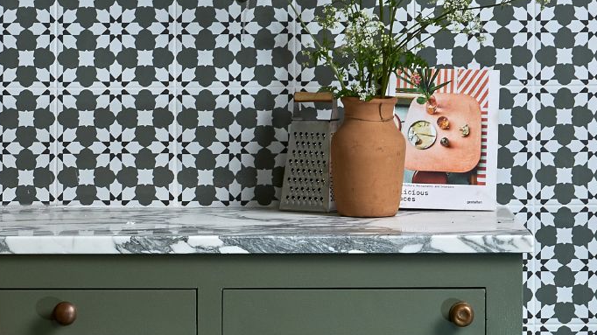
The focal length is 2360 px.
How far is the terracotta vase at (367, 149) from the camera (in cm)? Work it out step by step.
Edge pixels: (366, 98), (366, 218)
Actual size ≈ 23.8 cm
Apparent size = 218 − 98 = 120 px
Depth = focal length × actual size ÷ apparent size = 2360 × 23.8 ÷ 120 = 468.1 cm
